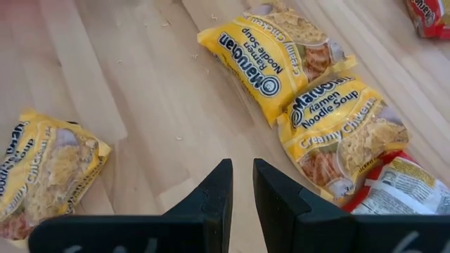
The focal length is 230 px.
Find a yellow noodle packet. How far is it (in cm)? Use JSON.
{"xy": [341, 127], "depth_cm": 22.4}
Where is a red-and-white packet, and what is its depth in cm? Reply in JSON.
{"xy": [402, 190], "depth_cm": 21.2}
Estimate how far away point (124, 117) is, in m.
0.28
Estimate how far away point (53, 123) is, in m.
0.24
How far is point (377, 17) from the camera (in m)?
0.31
